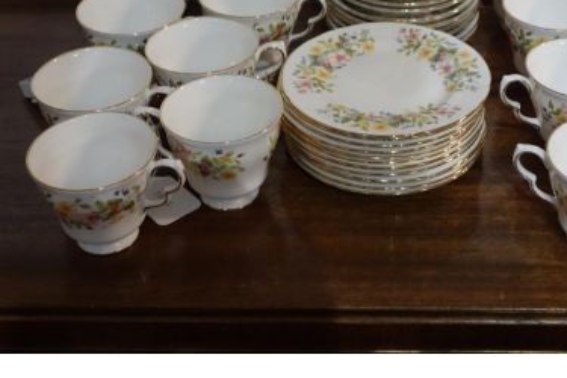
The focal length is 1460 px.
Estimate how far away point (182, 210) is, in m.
0.995
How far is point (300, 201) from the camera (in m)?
1.002
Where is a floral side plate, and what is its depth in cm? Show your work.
Pixel: (386, 79)
Edges: (281, 79), (490, 80)
Span in pixels = √((490 − 281)² + (80 − 79)²) = 209 px
True span ≈ 15.1 cm
Depth = focal length × true span ÷ span in pixels = 1460 × 15.1 ÷ 209 = 105.5 cm
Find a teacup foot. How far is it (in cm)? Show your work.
Pixel: (109, 245)
Edges: (83, 250), (136, 238)
Span in pixels = √((136 − 83)² + (250 − 238)²) = 54 px
True span ≈ 3.6 cm
Depth = focal length × true span ÷ span in pixels = 1460 × 3.6 ÷ 54 = 97.3 cm
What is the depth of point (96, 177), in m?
0.987
